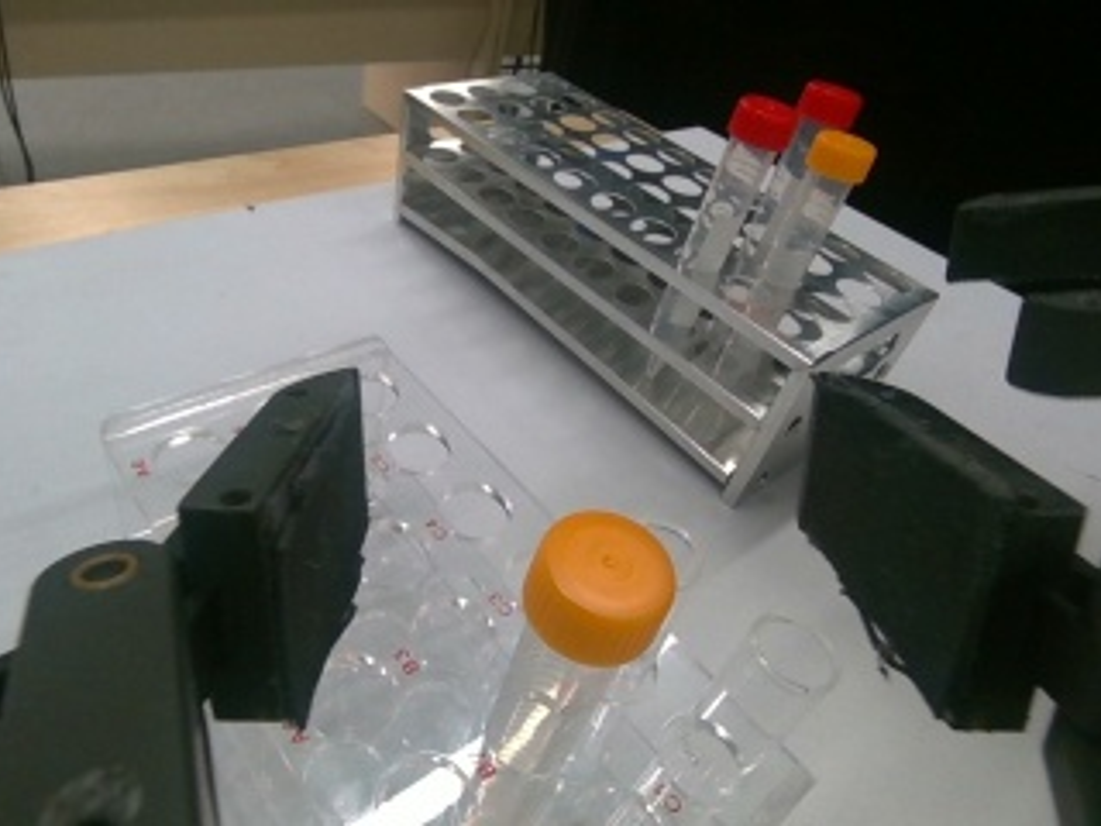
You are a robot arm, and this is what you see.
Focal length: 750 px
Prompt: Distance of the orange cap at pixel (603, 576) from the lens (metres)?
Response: 0.105

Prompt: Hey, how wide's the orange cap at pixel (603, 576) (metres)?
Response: 0.020

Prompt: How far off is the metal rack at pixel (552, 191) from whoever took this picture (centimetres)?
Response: 31.4

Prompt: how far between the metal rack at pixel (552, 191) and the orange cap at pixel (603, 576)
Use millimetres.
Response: 240

